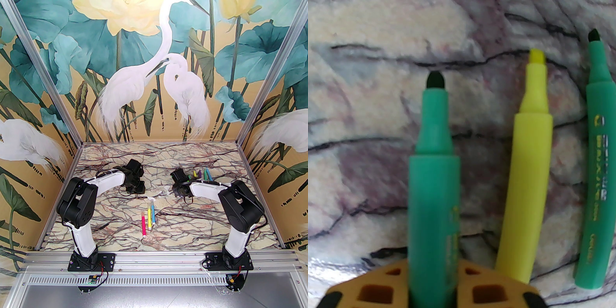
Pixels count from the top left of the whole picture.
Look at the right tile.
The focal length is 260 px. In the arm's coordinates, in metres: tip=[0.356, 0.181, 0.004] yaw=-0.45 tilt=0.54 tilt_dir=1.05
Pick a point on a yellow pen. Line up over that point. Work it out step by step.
Yellow pen: at (525, 187)
Where the gripper would land: (440, 250)
Error right in the image: about 0.030 m
Error up in the image: about 0.025 m
Image right, in the arm's axes = (cos(yaw), sin(yaw)) = (cos(-0.45), sin(-0.45)) = (0.900, -0.435)
Image up, in the arm's axes = (-sin(yaw), cos(yaw)) = (0.435, 0.900)
Move = error right * image right + error up * image up = 0.030 * (0.900, -0.435) + 0.025 * (0.435, 0.900) = (0.038, 0.009) m
New position = tip + move = (0.356, 0.181) + (0.038, 0.009) = (0.394, 0.190) m
Length of the move = sqrt(0.038^2 + 0.009^2) = 0.039 m
Lined up to begin with (within 0.02 m)? 0.039 >= 0.02, so no
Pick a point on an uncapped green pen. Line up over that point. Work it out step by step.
Uncapped green pen: at (433, 182)
Where the gripper would land: (440, 250)
Error right in the image: about -0.003 m
Error up in the image: about 0.031 m
Image right, in the arm's axes = (cos(yaw), sin(yaw)) = (cos(-0.45), sin(-0.45)) = (0.900, -0.435)
Image up, in the arm's axes = (-sin(yaw), cos(yaw)) = (0.435, 0.900)
Move = error right * image right + error up * image up = -0.003 * (0.900, -0.435) + 0.031 * (0.435, 0.900) = (0.011, 0.029) m
New position = tip + move = (0.356, 0.181) + (0.011, 0.029) = (0.367, 0.210) m
Length of the move = sqrt(0.011^2 + 0.029^2) = 0.031 m
Lined up to begin with (within 0.02 m)? 0.031 >= 0.02, so no
